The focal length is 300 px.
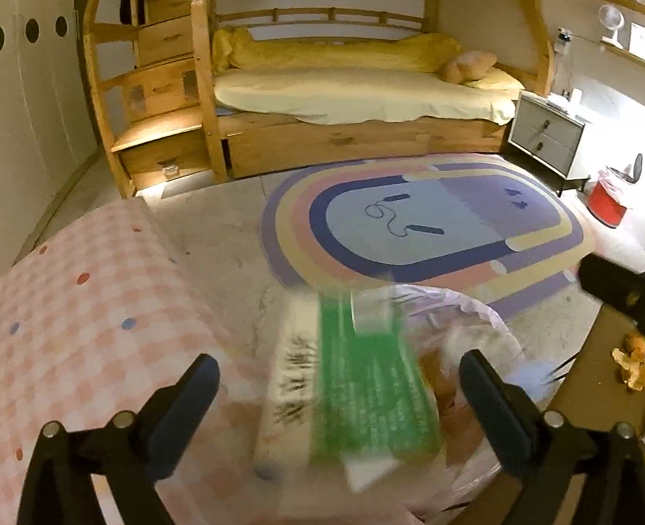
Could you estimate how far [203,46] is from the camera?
0.784 meters

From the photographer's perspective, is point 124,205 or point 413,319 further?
point 413,319

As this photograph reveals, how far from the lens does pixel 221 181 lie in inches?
45.57

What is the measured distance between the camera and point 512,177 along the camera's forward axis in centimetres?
123.5

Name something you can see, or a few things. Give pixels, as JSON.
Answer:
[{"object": "blurred green-and-white medicine box", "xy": [354, 393]}]

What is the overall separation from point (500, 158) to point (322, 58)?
132.9cm

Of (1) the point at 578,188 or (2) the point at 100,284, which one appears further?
(1) the point at 578,188

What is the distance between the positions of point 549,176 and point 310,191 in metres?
1.319

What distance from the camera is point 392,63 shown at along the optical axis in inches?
71.37

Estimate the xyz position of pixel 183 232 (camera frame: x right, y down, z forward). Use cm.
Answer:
(-47.0, -10.3, 93.4)

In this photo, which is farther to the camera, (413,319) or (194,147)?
(194,147)

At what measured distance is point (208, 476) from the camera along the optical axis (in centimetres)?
10.6

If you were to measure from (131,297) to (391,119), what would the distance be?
1241mm

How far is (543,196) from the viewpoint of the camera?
3.713 ft

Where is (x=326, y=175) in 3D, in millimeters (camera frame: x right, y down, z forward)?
(15, -349, 1170)

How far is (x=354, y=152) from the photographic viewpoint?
4.045 ft

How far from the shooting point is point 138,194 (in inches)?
45.70

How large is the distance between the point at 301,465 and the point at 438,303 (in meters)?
0.311
